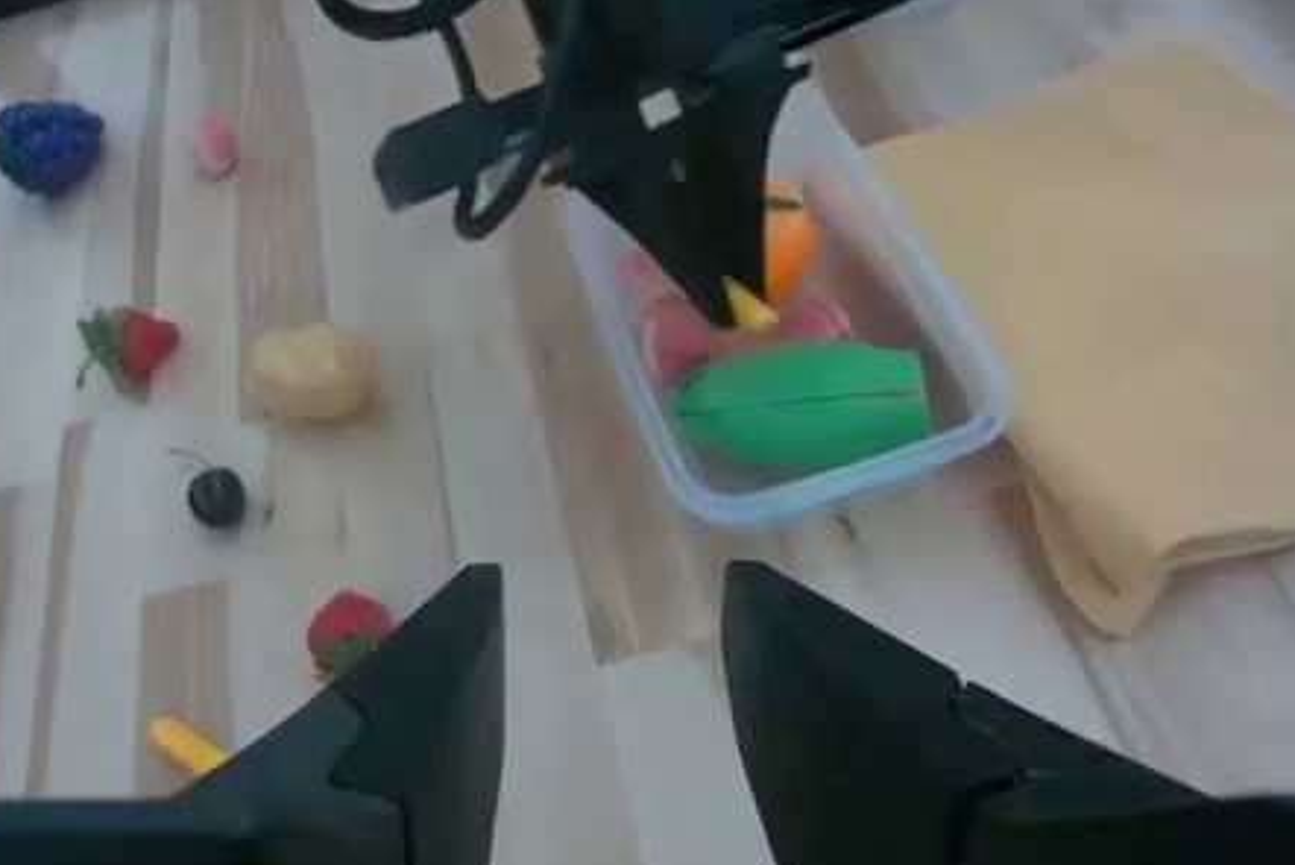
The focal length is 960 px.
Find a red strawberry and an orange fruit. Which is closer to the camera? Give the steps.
Red strawberry: at (355, 623), depth: about 33.9 cm
Orange fruit: at (792, 241), depth: about 37.9 cm
Depths: 33.9 < 37.9
Closer to the camera: red strawberry
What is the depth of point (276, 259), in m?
0.484
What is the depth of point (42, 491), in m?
0.432
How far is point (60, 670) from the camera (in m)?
0.382
